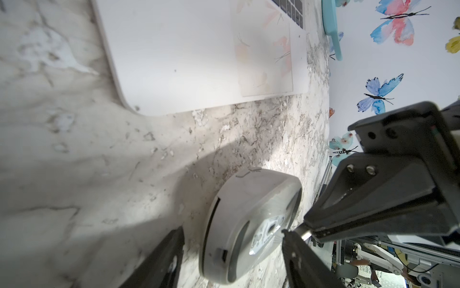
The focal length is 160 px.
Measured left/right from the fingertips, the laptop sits 2.1 centimeters to the left.
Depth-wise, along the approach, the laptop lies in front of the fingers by 4.7 centimeters.
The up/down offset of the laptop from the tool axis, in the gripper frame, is 9.1 centimeters up.
